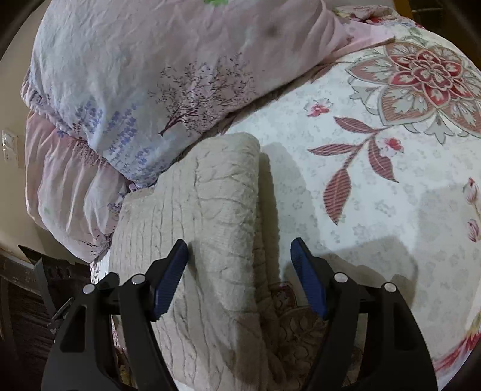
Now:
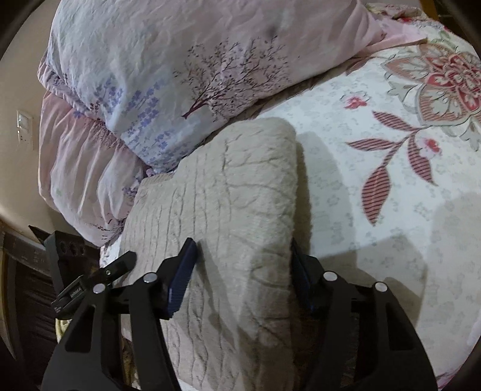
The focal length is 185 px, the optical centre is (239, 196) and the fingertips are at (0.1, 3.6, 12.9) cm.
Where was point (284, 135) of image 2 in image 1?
[246, 150]
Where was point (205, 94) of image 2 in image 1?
[178, 112]
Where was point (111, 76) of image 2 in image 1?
[91, 98]
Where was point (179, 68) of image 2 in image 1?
[153, 89]
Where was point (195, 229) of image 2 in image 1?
[173, 239]
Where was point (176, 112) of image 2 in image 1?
[153, 130]
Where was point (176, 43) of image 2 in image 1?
[148, 66]
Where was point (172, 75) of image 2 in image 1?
[147, 96]
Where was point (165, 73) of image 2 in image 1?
[140, 95]
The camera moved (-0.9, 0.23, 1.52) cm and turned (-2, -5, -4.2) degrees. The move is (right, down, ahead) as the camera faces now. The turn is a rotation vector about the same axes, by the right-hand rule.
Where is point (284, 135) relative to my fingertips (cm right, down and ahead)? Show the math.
Match in image 1: (246, 150)
Lens distortion: too large to triangulate
Estimated depth ≈ 11.4 cm
Right of the camera ≈ 2.9 cm
Down from the camera ≈ -4.0 cm
From the fingertips = (right, down, depth) − fingertips = (2.9, -4.0, 11.4) − (0.1, 3.6, 12.9) = (2.8, -7.6, -1.5) cm
Would the fingertips close on that exact spot? no
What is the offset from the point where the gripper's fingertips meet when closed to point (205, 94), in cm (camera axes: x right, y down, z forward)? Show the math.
Match in image 1: (178, 112)
Lens distortion: too large to triangulate
Estimated depth ≈ 17.8 cm
Right of the camera ≈ -3.8 cm
Down from the camera ≈ -11.2 cm
From the fingertips = (right, down, depth) − fingertips = (-3.8, -11.2, 17.8) − (0.1, 3.6, 12.9) = (-3.9, -14.8, 4.9) cm
Would the fingertips close on that exact spot? no
